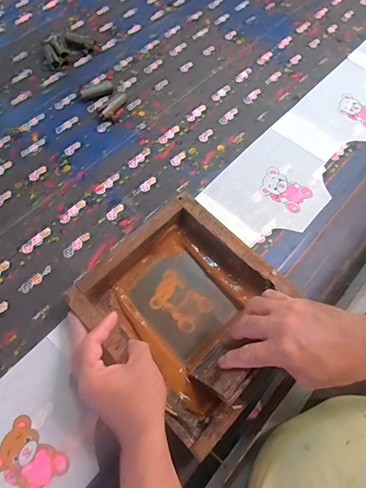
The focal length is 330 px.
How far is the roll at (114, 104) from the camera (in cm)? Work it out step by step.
Edge pixels: (103, 116), (125, 93)
Physical size ≈ 6.1 cm
Size in pixels = √((125 - 103)² + (116 - 93)²) = 32 px
Depth = focal length · physical size / size in pixels = 330 · 6.1 / 32 = 62.9 cm
